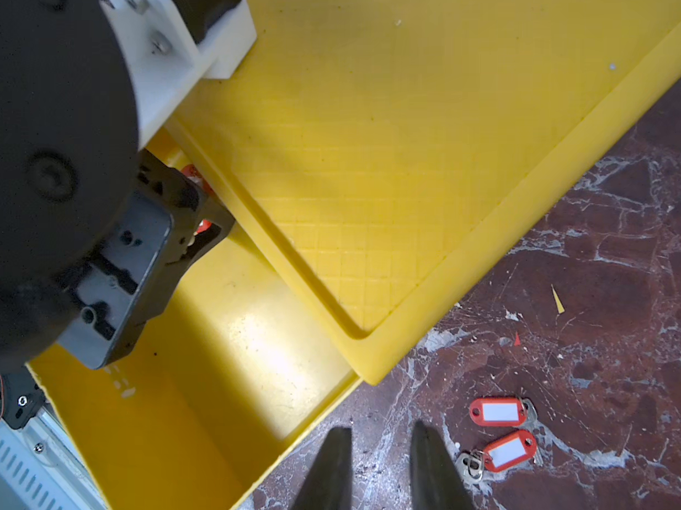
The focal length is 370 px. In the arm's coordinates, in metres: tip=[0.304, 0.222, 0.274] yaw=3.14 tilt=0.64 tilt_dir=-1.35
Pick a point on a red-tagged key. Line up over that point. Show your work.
Red-tagged key: at (515, 449)
Going straight down, the gripper lands at: (427, 333)
Error right in the picture: about 0.076 m
Error up in the picture: about -0.092 m
Picture right, in the arm's axes = (cos(yaw), sin(yaw)) = (cos(3.14), sin(3.14)) = (-1.000, 0.002)
Picture up, in the arm's axes = (-sin(yaw), cos(yaw)) = (-0.002, -1.000)
Move = error right * picture right + error up * picture up = 0.076 * (-1.000, 0.002) + (-0.092) * (-0.002, -1.000) = (-0.076, 0.092) m
Target = tip + move = (0.304, 0.222) + (-0.076, 0.092) = (0.228, 0.314) m
Distance to move = sqrt((-0.076)^2 + 0.092^2) = 0.119 m
Lined up before moving (within 0.02 m)? 0.119 >= 0.02, so no
